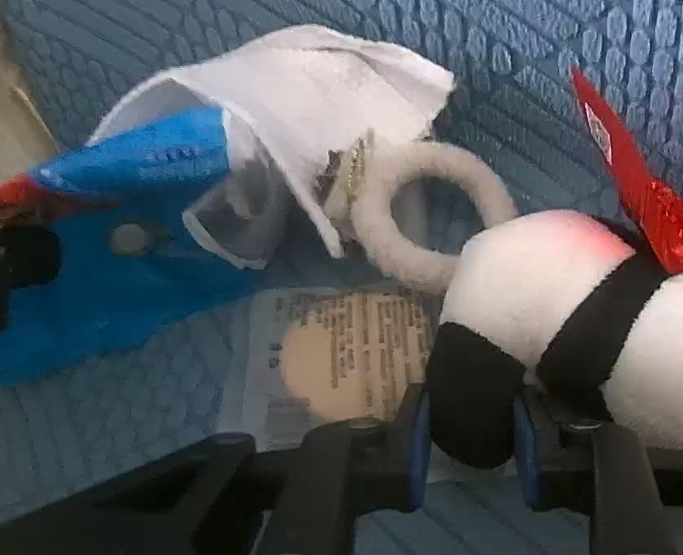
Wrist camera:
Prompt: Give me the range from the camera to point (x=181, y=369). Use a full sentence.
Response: The range from the camera to point (x=181, y=369) is 216 millimeters.

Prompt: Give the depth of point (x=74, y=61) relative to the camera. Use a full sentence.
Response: The z-distance from the camera to point (x=74, y=61) is 256 millimeters.

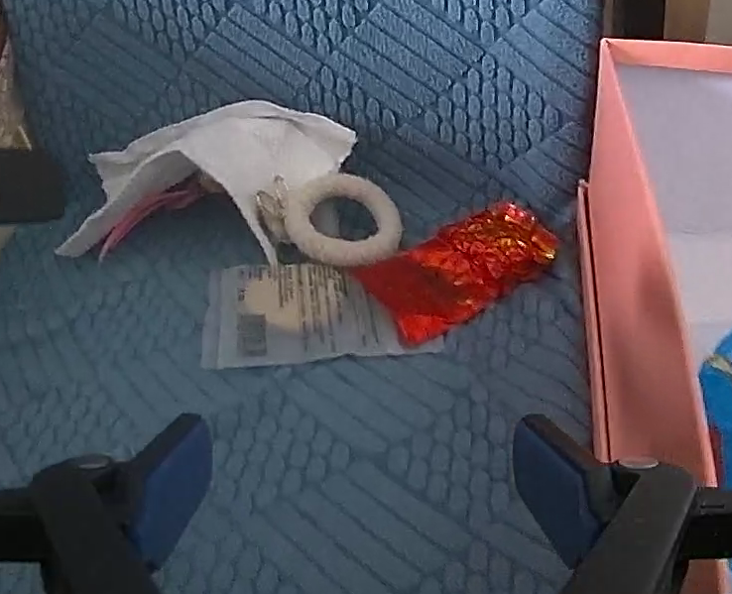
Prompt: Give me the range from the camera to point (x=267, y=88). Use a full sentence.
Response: The range from the camera to point (x=267, y=88) is 403 millimeters.

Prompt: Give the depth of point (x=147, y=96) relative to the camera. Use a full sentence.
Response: The z-distance from the camera to point (x=147, y=96) is 415 millimeters.

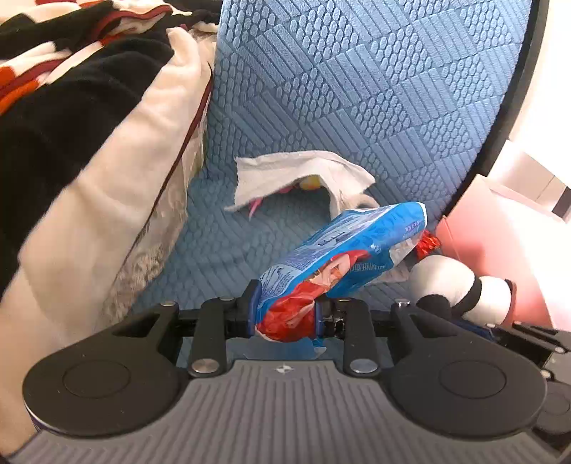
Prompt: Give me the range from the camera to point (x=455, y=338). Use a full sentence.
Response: The range from the camera to point (x=455, y=338) is 64 millimeters.

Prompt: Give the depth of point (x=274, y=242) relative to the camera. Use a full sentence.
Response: The z-distance from the camera to point (x=274, y=242) is 288 millimeters.

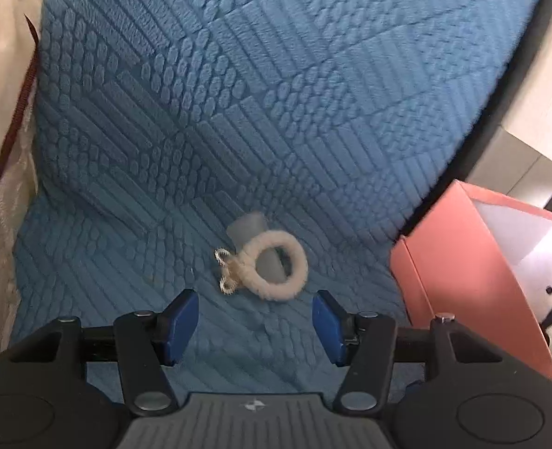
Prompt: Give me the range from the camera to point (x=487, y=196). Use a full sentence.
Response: The range from the camera to point (x=487, y=196) is 311 millimeters.

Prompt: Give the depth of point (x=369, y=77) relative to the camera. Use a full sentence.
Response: The z-distance from the camera to point (x=369, y=77) is 252 millimeters.

